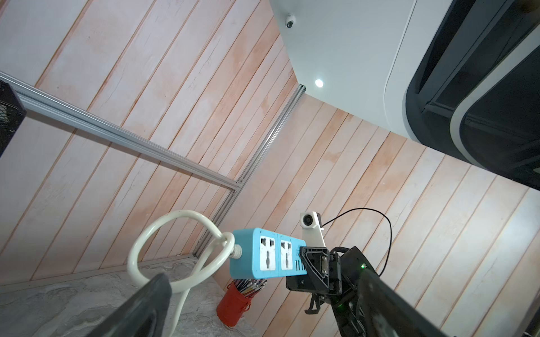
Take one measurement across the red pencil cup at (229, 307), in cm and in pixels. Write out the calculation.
Real size: about 11.3 cm
Endpoints: (220, 319), (241, 294)
Size in the image = sqrt((241 - 220)^2 + (319 - 294)^2) = 33 px
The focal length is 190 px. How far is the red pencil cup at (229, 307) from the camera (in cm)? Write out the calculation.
Depth = focal length * real size / size in the image = 190 * 11.3 / 33 = 65.1 cm
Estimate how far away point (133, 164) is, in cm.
51.1
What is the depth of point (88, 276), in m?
0.51
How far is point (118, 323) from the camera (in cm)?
6.2
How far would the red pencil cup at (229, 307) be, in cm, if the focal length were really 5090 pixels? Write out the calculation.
Depth = focal length * real size / size in the image = 5090 * 11.3 / 33 = 1742.9 cm
